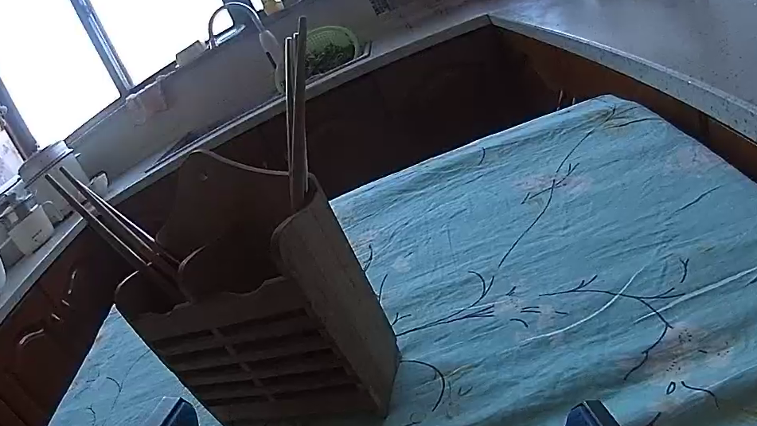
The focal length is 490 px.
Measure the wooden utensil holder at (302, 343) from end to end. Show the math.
Physical span ≈ 17.5 cm
Endpoints: (179, 171), (306, 415)
Span in the image = √((306 - 179)² + (415 - 171)²) = 275 px
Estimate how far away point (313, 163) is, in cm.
131.6
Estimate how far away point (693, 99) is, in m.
0.361
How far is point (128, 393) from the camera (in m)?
0.439
